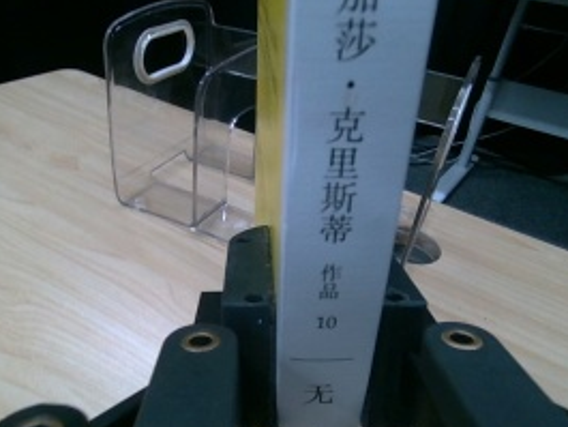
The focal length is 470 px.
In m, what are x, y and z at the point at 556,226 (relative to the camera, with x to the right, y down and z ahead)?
(0.975, 0.047, 1.710)

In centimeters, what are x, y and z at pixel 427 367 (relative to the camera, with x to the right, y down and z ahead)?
(2.1, 2.3, 6.9)

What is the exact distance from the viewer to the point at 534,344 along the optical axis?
31.1 centimetres

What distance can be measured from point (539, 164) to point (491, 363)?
2.230m

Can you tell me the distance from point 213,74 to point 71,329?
0.189 meters

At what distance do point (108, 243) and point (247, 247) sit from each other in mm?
285

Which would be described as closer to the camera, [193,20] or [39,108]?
[193,20]

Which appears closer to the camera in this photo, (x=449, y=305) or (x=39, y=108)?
(x=449, y=305)

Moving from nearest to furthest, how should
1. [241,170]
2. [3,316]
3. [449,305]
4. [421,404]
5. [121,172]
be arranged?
[421,404] → [3,316] → [449,305] → [121,172] → [241,170]

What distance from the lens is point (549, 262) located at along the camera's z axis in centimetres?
39.0

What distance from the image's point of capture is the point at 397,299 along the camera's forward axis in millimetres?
79

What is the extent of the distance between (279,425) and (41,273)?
29.1 centimetres

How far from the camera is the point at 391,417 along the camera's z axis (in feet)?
0.264

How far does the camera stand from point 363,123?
0.184ft

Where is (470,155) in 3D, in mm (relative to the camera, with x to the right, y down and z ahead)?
(763, -236, 1955)

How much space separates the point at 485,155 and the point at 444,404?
220.0cm

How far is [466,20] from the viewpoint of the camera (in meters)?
1.784

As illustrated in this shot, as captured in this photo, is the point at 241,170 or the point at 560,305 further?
the point at 241,170

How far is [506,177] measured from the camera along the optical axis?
199.3cm

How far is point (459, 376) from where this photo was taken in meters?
0.063

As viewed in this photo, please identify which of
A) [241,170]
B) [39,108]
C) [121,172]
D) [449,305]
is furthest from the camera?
[39,108]

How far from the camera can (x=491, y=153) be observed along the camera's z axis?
6.790 feet

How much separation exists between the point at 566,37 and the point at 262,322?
2079 mm
